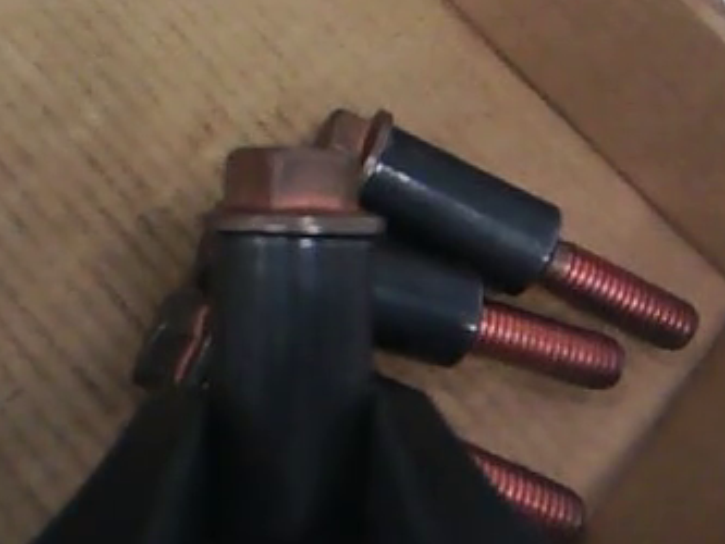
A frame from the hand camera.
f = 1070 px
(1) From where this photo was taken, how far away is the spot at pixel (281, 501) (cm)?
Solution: 10.9cm
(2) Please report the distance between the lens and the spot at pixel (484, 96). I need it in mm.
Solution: 210mm
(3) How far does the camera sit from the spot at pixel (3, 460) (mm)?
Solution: 163mm
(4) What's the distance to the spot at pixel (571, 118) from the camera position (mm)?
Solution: 212mm
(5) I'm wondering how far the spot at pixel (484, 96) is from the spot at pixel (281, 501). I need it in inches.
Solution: 4.7in
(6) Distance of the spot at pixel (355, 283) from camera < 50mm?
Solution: no
